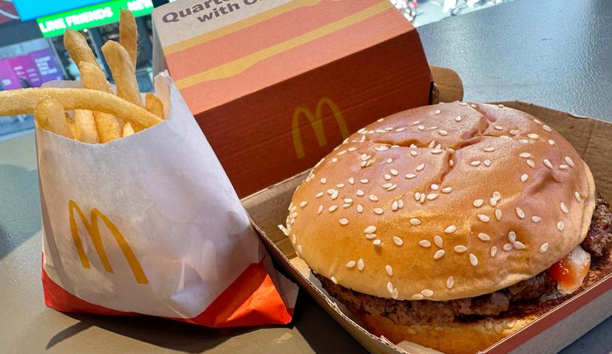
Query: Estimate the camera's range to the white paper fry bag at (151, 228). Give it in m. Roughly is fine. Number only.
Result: 0.24
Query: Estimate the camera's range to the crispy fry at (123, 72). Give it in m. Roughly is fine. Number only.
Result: 0.26
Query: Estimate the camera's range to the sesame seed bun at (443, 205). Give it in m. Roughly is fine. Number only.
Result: 0.23
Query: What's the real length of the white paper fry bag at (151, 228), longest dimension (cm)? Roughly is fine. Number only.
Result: 11
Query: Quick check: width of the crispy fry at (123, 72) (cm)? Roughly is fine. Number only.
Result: 1
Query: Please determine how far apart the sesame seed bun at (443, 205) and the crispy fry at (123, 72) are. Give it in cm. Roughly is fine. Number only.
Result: 13
